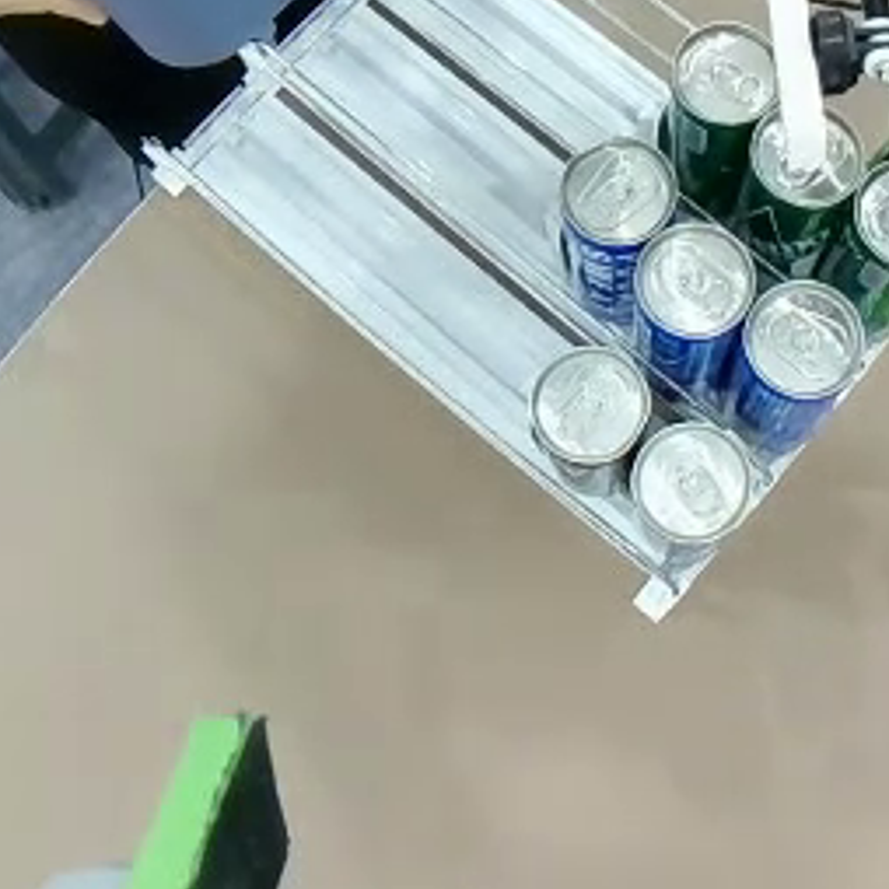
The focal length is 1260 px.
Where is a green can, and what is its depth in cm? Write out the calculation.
Position in the image: (722, 75)
Endpoints: (675, 100), (753, 131)
Apparent size = √((753 - 675)² + (131 - 100)²) = 84 px
Real size ≈ 3.7 cm
Depth = focal length · real size / apparent size = 1260 · 3.7 / 84 = 55.5 cm
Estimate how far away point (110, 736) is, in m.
0.621
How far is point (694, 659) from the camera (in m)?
0.634
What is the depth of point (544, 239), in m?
0.681
